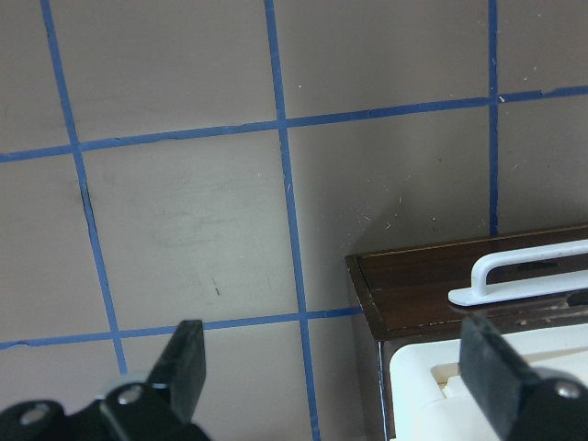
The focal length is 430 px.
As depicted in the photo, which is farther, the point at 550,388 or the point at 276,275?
the point at 276,275

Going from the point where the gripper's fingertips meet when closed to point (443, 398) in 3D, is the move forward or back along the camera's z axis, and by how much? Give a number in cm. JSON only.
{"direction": "forward", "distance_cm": 9.1}

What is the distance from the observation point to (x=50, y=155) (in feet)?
1.616

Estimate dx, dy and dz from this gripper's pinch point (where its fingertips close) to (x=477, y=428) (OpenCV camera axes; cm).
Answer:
(8.1, 7.2, 6.7)

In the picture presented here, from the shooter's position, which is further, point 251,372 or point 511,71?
point 251,372

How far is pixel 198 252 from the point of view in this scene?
51.8 cm

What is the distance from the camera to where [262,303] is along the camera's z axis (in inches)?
20.96

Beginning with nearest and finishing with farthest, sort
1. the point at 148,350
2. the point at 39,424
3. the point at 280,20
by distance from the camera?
the point at 39,424 → the point at 280,20 → the point at 148,350

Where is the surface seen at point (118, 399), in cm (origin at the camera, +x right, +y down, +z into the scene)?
(-4.1, 4.0, 9.6)

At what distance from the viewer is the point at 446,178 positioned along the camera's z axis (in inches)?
19.70

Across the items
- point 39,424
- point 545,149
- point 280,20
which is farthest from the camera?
point 545,149

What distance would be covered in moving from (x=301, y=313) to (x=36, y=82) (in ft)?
1.327

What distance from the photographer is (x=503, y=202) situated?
50.7cm

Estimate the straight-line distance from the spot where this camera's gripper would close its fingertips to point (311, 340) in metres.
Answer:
0.401

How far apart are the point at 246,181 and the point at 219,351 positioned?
0.221 m

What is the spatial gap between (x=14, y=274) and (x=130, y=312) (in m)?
0.147

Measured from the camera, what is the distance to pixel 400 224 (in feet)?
1.678

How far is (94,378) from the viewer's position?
554 millimetres

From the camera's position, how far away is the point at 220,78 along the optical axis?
1.560 feet

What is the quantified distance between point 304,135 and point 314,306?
0.685ft

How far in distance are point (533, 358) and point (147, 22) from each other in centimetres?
47.7

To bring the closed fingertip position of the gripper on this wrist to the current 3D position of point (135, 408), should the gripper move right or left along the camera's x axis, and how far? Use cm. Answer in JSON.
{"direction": "left", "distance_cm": 4.8}

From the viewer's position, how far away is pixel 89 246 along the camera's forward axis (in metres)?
0.516

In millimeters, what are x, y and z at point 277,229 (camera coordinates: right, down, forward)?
(-29, 12, 512)

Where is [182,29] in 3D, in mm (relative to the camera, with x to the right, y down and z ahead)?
(-129, -205, 464)

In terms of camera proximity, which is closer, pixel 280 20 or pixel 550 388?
pixel 550 388

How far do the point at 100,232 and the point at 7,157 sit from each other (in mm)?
133
